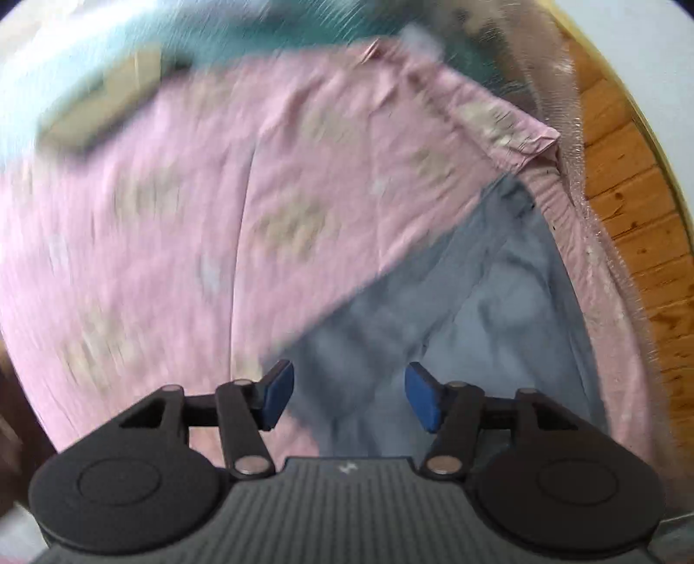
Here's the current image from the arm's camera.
### distance camera point column 239, row 368
Around 8.5 inches.

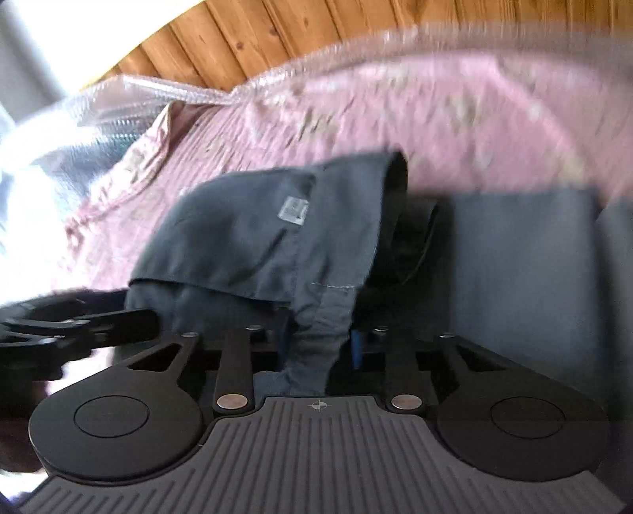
### distance camera point column 137, row 190
Around 15.1 inches.

